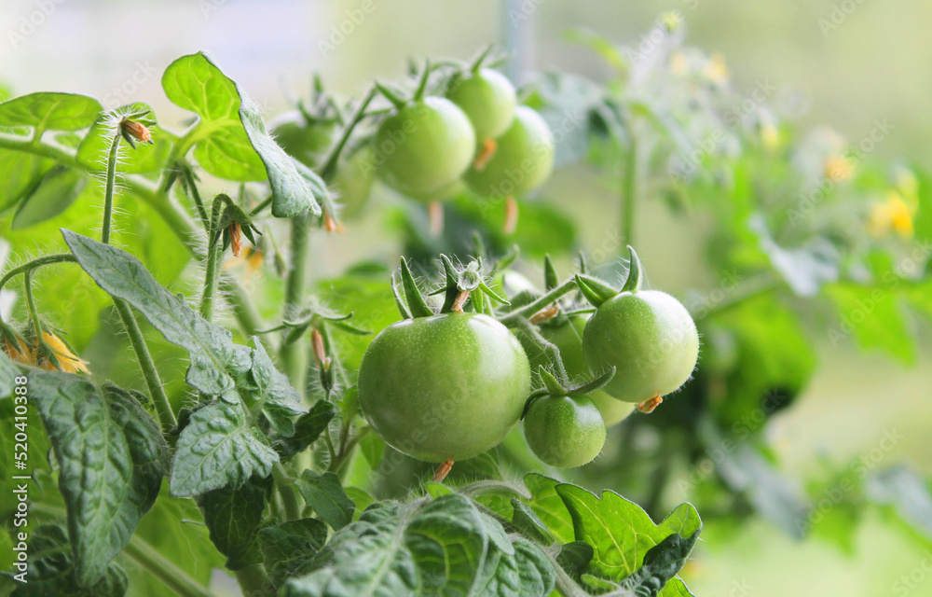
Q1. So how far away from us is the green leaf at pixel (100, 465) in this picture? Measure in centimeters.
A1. 22.0

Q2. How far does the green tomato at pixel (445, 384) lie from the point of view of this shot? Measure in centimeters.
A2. 24.3

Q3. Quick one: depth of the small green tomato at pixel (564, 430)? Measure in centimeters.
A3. 24.5

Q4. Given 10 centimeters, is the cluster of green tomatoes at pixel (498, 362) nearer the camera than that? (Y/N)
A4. N.

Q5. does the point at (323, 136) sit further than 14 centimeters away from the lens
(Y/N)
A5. Y.

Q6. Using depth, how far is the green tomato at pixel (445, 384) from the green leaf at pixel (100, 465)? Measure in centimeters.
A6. 7.8

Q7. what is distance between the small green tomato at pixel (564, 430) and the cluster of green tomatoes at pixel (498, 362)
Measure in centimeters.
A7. 2.2

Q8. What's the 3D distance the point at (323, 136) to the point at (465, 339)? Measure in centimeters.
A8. 12.3

